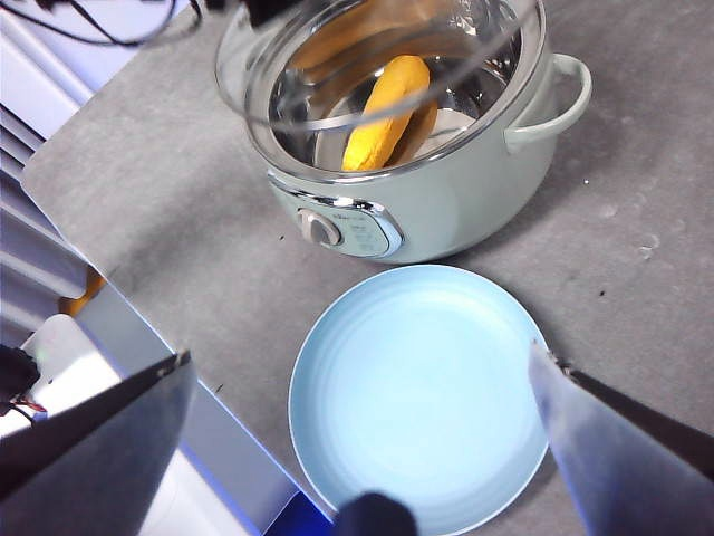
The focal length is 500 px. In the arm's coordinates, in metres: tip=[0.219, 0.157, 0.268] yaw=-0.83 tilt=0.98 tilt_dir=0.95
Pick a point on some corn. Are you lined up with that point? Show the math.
Corn: pixel (370, 145)
Spot straight below the gripper: (470, 505)
Gap right in the image ≈ -0.045 m
Gap up in the image ≈ 0.258 m
Image right, in the arm's axes = (cos(yaw), sin(yaw)) = (cos(-0.83), sin(-0.83)) = (0.675, -0.738)
Image up, in the arm's axes = (-sin(yaw), cos(yaw)) = (0.738, 0.675)
Move = gap right * image right + gap up * image up = -0.045 * (0.675, -0.738) + 0.258 * (0.738, 0.675) = (0.160, 0.207) m
Target = tip + move = (0.219, 0.157) + (0.160, 0.207) = (0.379, 0.364) m
Length of the move = sqrt(0.160^2 + 0.207^2) = 0.262 m
Lined up (within 0.02 m)? 0.262 >= 0.02, so no
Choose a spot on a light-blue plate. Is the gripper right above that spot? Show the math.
Light-blue plate: pixel (413, 402)
Spot straight below the gripper: (470, 505)
Gap right in the image ≈ -0.037 m
Gap up in the image ≈ 0.073 m
Image right, in the arm's axes = (cos(yaw), sin(yaw)) = (cos(-0.83), sin(-0.83)) = (0.675, -0.738)
Image up, in the arm's axes = (-sin(yaw), cos(yaw)) = (0.738, 0.675)
Move = gap right * image right + gap up * image up = -0.037 * (0.675, -0.738) + 0.073 * (0.738, 0.675) = (0.029, 0.077) m
Target = tip + move = (0.219, 0.157) + (0.029, 0.077) = (0.248, 0.234) m
Length of the move = sqrt(0.029^2 + 0.077^2) = 0.082 m
Lined up (within 0.02 m)? 0.082 >= 0.02, so no
